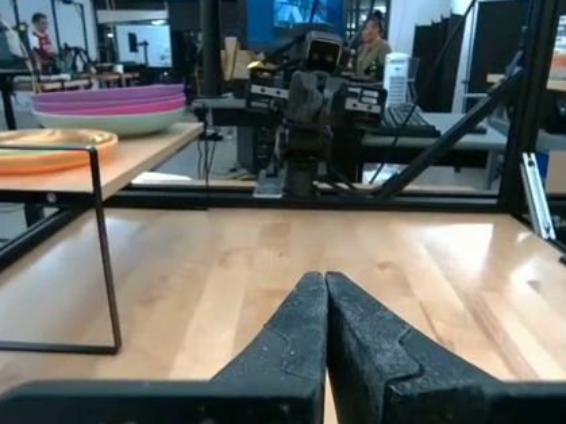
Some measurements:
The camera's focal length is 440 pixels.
| the point at 489,29 distance from viewpoint | 294.6 cm |
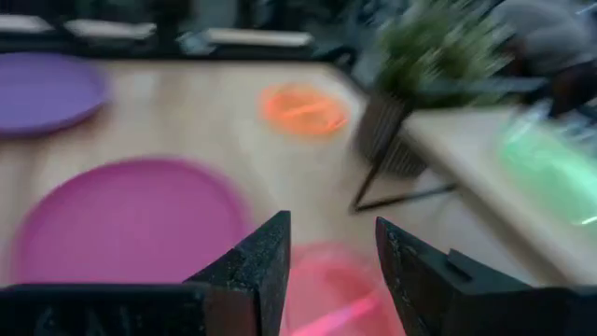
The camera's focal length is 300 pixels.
| the point at 330,215 distance from viewpoint | 37.5 cm |
